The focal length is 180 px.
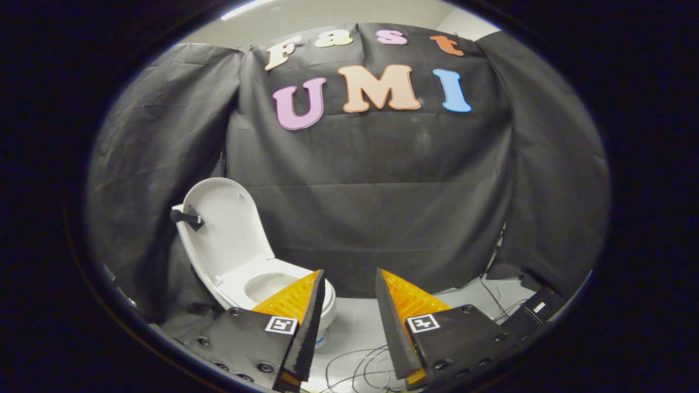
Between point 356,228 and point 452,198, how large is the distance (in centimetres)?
45.8

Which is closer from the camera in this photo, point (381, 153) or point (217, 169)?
point (381, 153)

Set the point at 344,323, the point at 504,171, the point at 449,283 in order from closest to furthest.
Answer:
the point at 344,323
the point at 504,171
the point at 449,283

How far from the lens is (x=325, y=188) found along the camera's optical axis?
78.2 centimetres

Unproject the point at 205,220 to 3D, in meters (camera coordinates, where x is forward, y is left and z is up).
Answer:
(0.453, 0.507, -0.067)

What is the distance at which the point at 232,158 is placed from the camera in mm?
797

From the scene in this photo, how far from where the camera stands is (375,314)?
0.622 meters

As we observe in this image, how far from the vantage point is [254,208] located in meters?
0.664

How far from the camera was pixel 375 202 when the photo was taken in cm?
75.5

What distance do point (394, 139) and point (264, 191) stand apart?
0.680m

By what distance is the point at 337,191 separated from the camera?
77.5cm

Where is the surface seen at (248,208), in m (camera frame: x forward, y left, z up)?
(0.653, 0.437, -0.024)

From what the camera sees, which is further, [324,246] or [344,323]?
[324,246]

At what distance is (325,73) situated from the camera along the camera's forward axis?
0.623 m

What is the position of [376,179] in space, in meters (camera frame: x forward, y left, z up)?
(0.733, -0.094, 0.116)

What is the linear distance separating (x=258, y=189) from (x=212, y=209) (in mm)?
364

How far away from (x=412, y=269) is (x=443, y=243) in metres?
0.205

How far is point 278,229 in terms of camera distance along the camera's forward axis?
33.64 inches

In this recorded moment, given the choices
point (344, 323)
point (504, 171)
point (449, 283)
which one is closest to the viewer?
point (344, 323)

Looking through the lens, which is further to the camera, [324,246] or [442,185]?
[324,246]

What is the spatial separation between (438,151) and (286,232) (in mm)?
834

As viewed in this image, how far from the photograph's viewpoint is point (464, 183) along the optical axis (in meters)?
0.677

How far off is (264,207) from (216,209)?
34.0cm
